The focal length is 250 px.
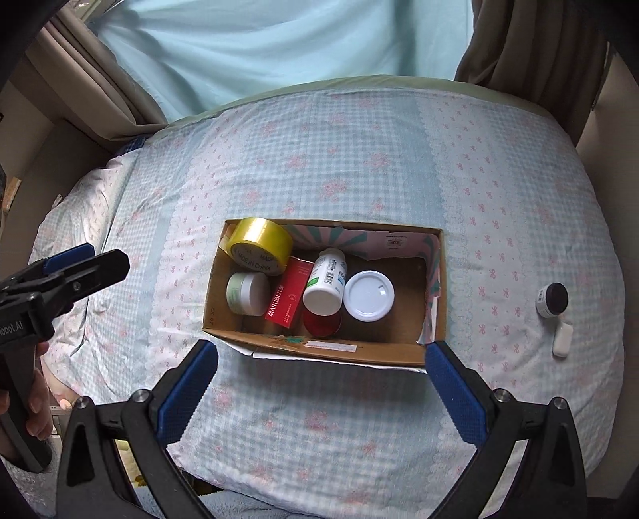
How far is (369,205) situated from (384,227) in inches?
4.97

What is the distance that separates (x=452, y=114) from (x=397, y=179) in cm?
26.2

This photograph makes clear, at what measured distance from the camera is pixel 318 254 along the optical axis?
40.6cm

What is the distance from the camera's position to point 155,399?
0.06m

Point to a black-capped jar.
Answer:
[553, 300]

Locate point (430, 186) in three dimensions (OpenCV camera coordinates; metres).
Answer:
(0.202, -0.159, 0.396)

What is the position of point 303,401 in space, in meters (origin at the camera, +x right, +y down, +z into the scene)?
(-0.025, 0.201, 0.350)

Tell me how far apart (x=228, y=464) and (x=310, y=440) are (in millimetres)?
179

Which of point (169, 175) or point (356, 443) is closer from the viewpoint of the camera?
point (356, 443)

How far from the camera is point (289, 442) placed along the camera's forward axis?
0.33m

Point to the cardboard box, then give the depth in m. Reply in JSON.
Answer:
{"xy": [320, 351], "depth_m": 0.280}

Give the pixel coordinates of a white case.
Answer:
[562, 339]

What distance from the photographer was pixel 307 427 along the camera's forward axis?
33.3 centimetres

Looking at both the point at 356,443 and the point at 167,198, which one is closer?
the point at 356,443

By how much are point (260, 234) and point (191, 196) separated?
0.35 meters

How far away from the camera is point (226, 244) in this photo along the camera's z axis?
360 millimetres

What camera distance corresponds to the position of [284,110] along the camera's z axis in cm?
53.9

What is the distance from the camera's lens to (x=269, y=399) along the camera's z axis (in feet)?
1.18

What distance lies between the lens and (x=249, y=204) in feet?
1.56

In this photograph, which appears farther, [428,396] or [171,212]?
[171,212]
